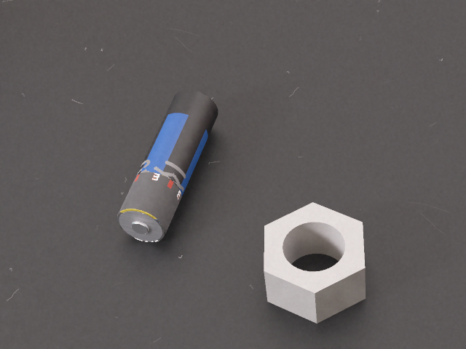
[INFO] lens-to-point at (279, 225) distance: 49 centimetres
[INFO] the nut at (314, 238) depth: 50 centimetres
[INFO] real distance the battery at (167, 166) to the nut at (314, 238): 7 centimetres
